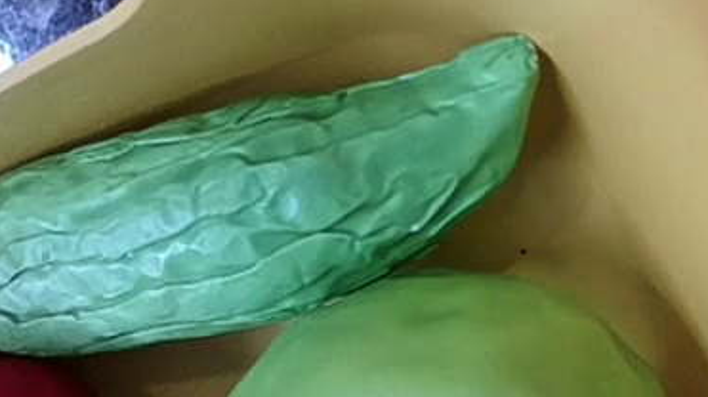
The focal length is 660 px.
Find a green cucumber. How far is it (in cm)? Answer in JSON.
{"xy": [228, 220], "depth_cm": 9.5}
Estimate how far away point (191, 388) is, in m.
0.14
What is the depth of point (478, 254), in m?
0.13
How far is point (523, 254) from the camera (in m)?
0.13
